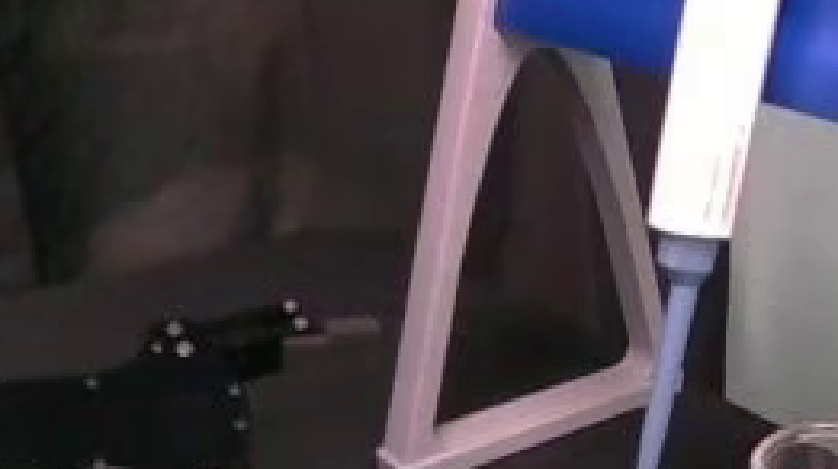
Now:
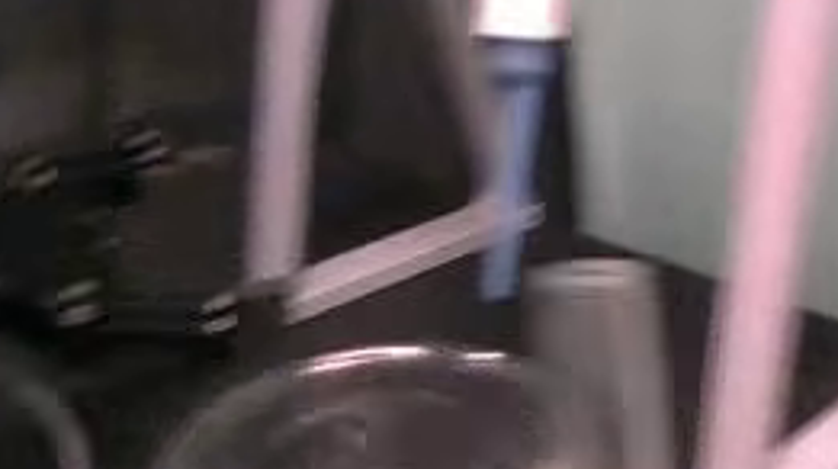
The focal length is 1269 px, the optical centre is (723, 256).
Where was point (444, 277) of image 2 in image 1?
[584, 442]
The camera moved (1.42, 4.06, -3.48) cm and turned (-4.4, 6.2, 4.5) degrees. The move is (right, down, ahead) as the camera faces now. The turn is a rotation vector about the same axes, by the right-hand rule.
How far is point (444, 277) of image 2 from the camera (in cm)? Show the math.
Match in image 1: (584, 442)
Lens distortion: small
Corrected for the turn = (584, 442) rotated by (4.4, -6.2, -4.5) degrees = (456, 362)
Disparity in y = 362 - 277 = 85 px
Pixels from centre = 362 - 256 = 106 px
Depth = (focal length × move down - pixels from centre × move ahead) / disparity = (1269 × 4.06 - 106 × (-3.48)) / 85 = (5152.14 - (-368.88)) / 85 = 5521.02 / 85 = 65.0 cm
